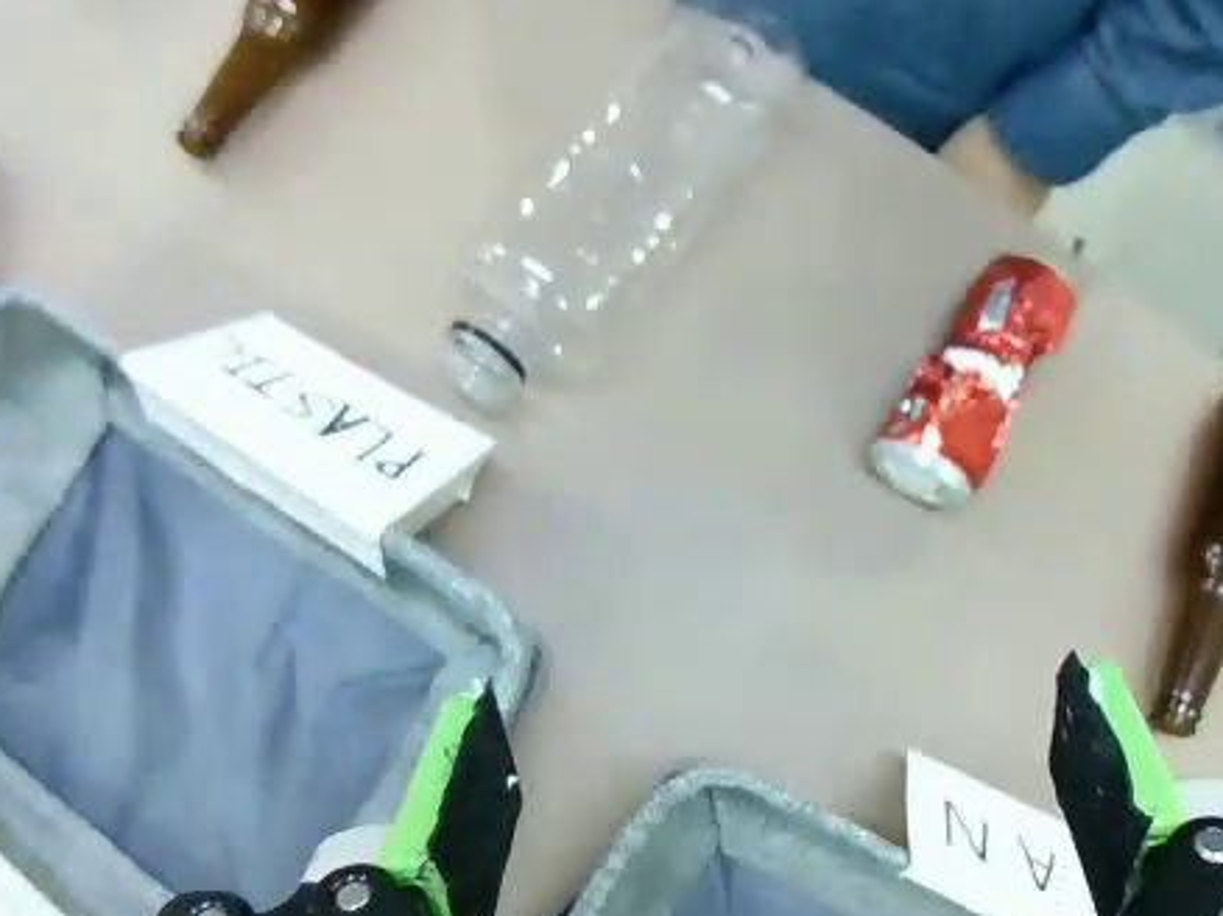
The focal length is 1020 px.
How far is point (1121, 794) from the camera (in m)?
0.113
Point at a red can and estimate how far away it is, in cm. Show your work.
Position in the image: (973, 378)
Endpoints: (904, 498), (1051, 267)
Apparent span = sqrt((1051 - 904)^2 + (498 - 267)^2) = 274 px
Physical span: about 13.4 cm
Distance = focal length * physical span / apparent span = 1020 * 13.4 / 274 = 49.9 cm
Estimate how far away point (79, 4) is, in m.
0.487
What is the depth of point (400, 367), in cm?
46.2
